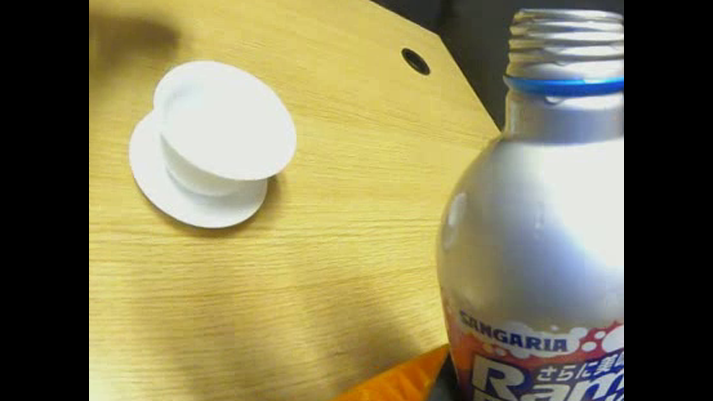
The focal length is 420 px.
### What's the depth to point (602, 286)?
6.8 cm

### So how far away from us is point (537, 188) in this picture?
7.5 cm

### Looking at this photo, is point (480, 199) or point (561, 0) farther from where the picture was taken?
point (561, 0)

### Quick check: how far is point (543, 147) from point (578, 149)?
0.7 cm

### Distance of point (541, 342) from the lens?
7.7 cm

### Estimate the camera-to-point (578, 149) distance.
7.3 cm

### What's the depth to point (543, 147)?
7.7 cm

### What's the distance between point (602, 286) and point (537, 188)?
2.6 cm

